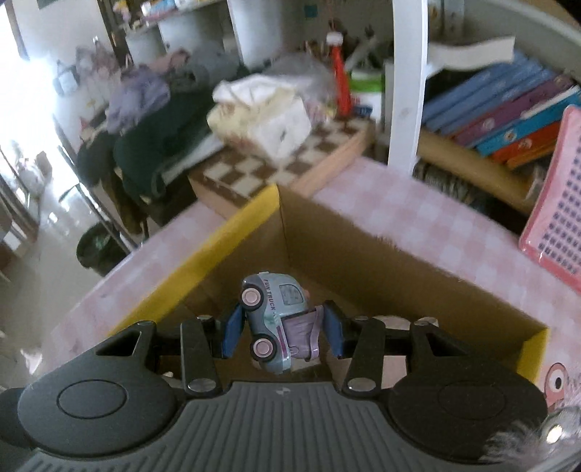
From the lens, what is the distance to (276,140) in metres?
0.329

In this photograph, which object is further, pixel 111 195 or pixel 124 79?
pixel 111 195

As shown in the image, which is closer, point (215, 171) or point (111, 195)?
point (215, 171)

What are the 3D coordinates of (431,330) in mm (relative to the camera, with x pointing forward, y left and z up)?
(79, -51, -30)

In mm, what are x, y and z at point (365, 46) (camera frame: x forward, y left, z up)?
(377, -150, 352)

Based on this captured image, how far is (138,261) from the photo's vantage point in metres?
0.342

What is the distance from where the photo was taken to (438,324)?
177mm

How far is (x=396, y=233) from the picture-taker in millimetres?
312

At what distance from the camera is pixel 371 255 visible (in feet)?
0.615

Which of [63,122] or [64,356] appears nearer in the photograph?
[64,356]

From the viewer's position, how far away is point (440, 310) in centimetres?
16.7

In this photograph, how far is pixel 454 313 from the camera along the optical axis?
15.8 cm

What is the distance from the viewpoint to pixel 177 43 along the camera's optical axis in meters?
0.688

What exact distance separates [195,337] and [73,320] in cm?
35.3

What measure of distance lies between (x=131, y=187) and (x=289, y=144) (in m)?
0.288

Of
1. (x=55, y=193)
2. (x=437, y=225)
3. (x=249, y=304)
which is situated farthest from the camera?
(x=55, y=193)

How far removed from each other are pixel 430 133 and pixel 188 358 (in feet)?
1.513

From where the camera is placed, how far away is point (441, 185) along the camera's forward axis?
1.315 ft

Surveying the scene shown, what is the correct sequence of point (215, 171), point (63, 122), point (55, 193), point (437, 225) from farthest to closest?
point (55, 193) > point (63, 122) > point (215, 171) > point (437, 225)

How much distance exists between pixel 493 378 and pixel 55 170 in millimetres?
3599

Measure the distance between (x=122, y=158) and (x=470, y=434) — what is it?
1.808 ft

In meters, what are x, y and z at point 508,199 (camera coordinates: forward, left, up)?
(0.282, -0.324, 0.061)

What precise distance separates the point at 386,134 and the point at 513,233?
0.907ft
